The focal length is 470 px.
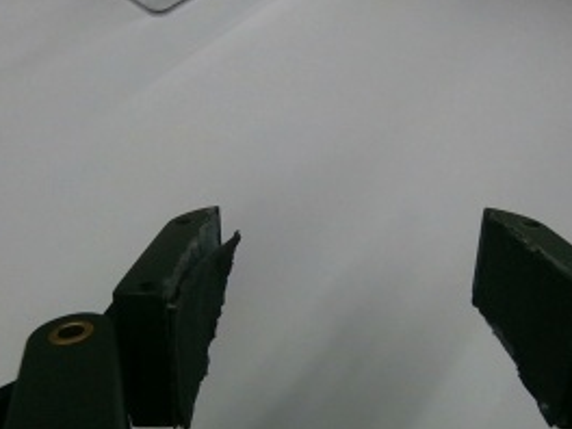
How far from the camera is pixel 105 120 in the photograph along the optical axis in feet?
0.761

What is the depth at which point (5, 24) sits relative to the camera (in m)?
0.271

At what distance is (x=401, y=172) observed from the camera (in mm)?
212

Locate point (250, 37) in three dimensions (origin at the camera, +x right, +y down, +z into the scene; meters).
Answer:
(-0.019, -0.098, 0.261)

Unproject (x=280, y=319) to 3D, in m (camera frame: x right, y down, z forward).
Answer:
(-0.002, 0.040, 0.178)

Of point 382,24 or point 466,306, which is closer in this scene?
point 466,306

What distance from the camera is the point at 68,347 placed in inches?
2.60

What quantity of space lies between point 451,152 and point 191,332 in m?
0.174

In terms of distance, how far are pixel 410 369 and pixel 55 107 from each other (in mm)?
205

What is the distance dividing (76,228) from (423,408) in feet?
0.503

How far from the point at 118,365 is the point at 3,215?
0.173 metres

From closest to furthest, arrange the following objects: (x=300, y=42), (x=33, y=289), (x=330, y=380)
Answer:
(x=330, y=380) < (x=33, y=289) < (x=300, y=42)

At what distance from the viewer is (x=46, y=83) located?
0.246 meters

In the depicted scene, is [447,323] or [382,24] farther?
[382,24]

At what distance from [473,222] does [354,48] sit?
4.65 inches

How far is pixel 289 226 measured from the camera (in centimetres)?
19.9

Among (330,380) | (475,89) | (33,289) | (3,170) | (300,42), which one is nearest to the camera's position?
(330,380)

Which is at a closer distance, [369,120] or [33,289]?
[33,289]

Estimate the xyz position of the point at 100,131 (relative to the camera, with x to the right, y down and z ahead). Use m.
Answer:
(-0.088, -0.040, 0.228)

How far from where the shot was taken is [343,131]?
0.225 meters

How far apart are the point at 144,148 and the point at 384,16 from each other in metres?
0.156

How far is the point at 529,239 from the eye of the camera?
0.083 m

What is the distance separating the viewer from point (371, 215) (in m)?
0.201
